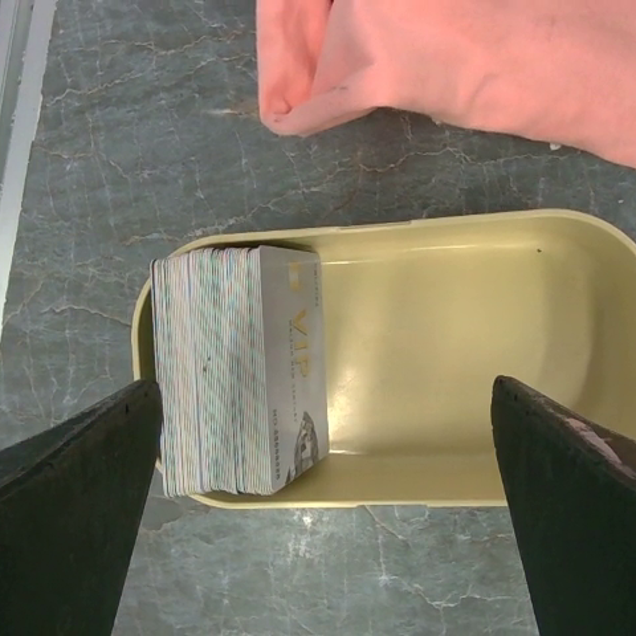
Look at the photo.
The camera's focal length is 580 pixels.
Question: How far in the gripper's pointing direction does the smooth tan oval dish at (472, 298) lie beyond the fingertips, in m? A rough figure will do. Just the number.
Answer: 0.08

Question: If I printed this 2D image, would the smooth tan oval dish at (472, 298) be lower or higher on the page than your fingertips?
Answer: higher

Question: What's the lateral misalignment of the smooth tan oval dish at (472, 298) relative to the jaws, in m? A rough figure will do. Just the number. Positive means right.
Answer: +0.06

